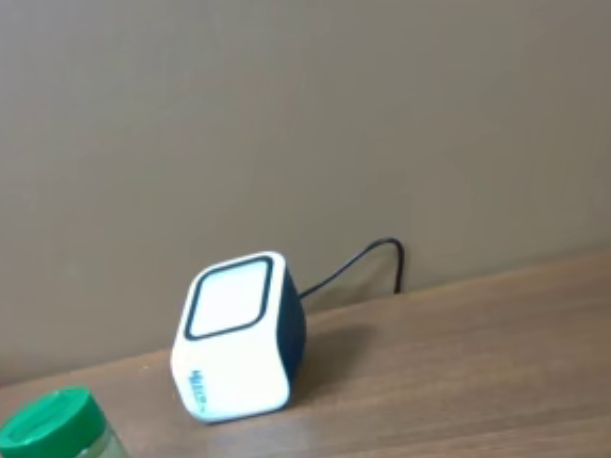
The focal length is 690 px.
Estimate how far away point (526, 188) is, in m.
0.59
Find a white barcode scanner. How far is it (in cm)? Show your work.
Location: (241, 326)
Endpoints: (174, 350), (305, 324)
Size in the image = √((305 − 174)² + (350 − 324)²) = 134 px
Real size ≈ 10.6 cm
Distance = focal length × real size / size in the image = 690 × 10.6 / 134 = 54.6 cm
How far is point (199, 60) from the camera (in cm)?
58.1
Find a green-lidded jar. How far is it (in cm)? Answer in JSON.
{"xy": [62, 452], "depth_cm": 42.8}
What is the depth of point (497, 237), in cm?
61.7
